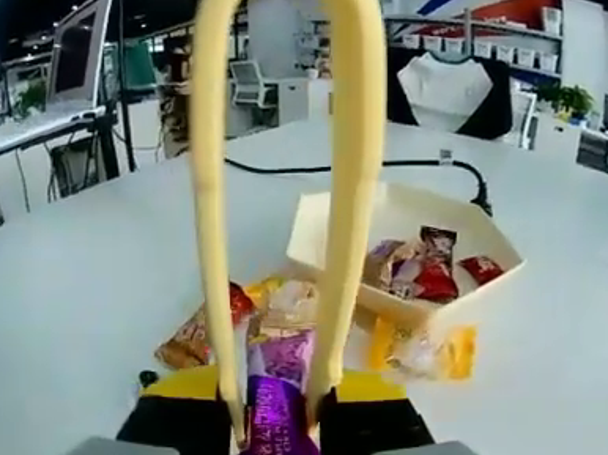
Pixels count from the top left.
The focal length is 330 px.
Looking at point <44, 244> and point <246, 115>, the camera sits closer to point <44, 244>.
The distance from point <465, 184> to point <44, 244> is 58.8 cm.
The actual distance between point <8, 358> and point <74, 40> is close to 65.7 cm.
Checking point <74, 40> against point <8, 358>, the one with less depth is point <8, 358>.
Seen from the camera, point <296, 303> lies at a depth of 21.4 cm.
